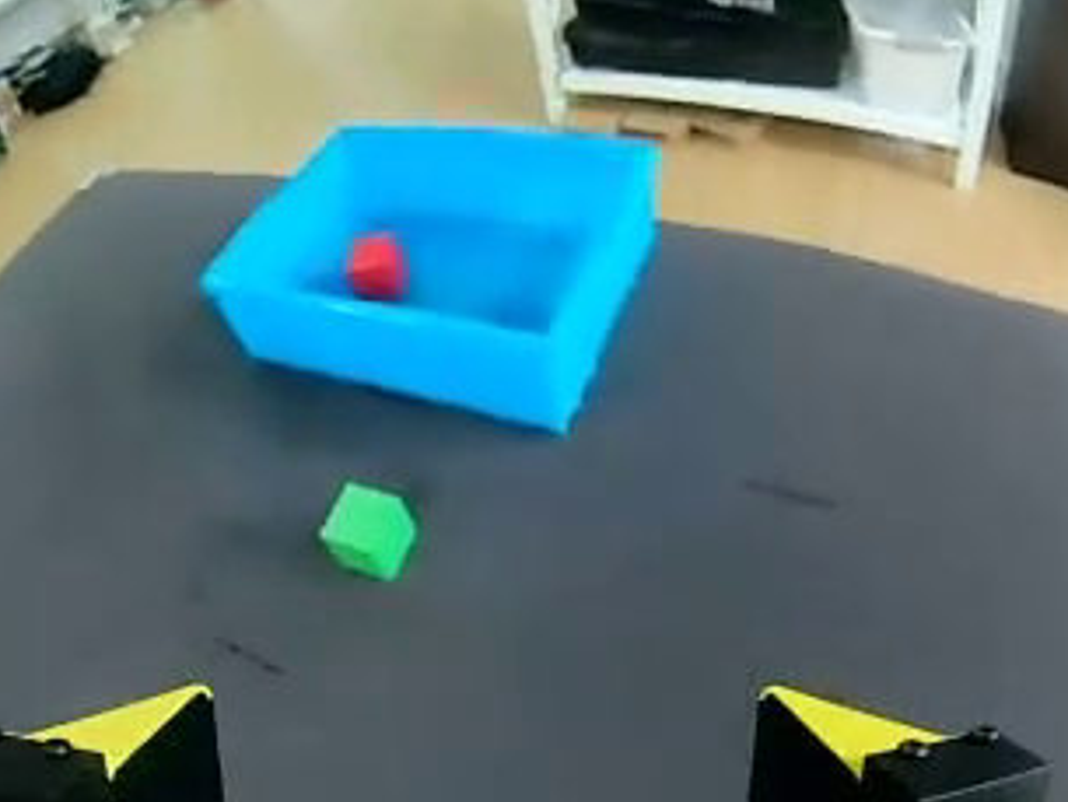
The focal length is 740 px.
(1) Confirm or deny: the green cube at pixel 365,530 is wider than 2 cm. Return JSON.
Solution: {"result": true}
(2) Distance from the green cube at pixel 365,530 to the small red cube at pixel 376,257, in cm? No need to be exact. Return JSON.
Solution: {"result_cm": 19}
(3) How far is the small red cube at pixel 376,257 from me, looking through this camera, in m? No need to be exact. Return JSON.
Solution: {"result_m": 0.44}
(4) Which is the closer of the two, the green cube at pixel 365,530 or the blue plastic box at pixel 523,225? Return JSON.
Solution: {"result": "green cube"}
